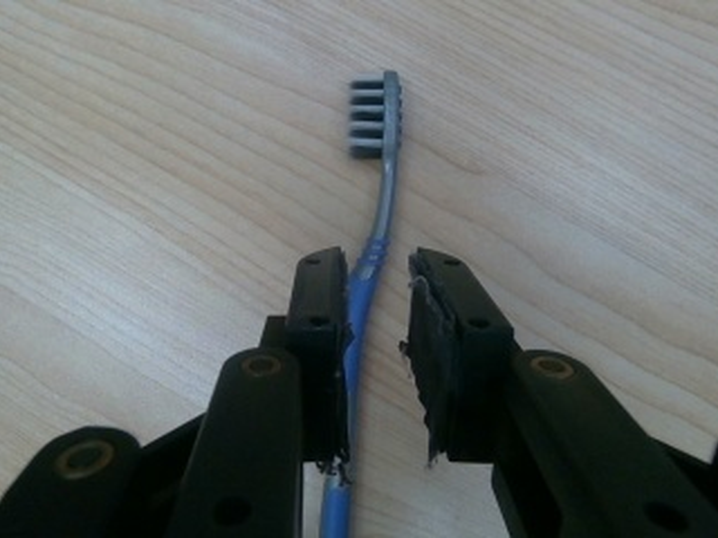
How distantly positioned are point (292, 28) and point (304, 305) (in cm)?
12.6

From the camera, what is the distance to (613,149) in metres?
0.171

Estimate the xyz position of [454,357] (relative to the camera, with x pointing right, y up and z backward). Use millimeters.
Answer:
(15, -14, -77)

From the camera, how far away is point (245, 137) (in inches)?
6.62

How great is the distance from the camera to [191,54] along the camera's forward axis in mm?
168

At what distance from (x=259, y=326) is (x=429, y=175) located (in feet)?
0.257

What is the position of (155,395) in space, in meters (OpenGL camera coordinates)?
(-0.071, -0.044, -0.166)

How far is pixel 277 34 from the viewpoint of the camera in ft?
0.554

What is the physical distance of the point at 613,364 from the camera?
0.170 meters

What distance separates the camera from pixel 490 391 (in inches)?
3.07

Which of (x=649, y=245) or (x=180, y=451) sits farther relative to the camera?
(x=649, y=245)

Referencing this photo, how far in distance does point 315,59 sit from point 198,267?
0.083m

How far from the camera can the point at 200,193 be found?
16.7cm

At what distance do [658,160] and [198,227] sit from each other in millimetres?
159

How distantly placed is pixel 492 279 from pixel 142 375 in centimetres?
12.6

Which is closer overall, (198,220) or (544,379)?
(544,379)

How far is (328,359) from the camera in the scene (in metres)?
0.077

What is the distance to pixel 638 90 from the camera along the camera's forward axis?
0.562 feet

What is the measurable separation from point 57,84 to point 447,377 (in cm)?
17.2

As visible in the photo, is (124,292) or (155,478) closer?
(155,478)

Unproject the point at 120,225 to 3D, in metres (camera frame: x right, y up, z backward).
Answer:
(-0.084, 0.015, -0.167)
